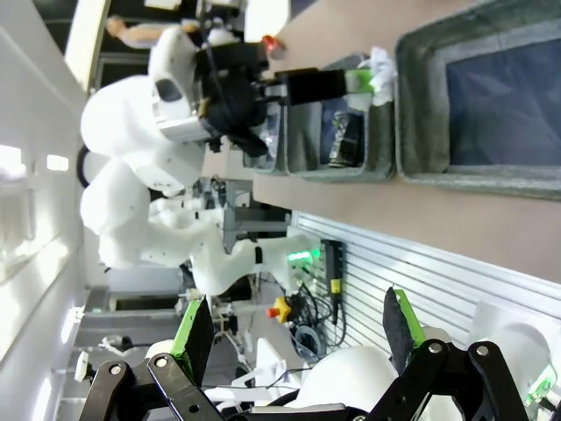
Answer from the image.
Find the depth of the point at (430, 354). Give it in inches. 3.5 inches
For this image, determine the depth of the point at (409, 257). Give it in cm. 68.6 centimeters
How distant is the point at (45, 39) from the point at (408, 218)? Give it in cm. 403.0 centimeters
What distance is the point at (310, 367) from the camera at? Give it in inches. 39.7 inches
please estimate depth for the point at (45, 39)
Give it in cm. 249.8 centimeters
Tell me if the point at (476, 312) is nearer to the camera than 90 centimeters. yes
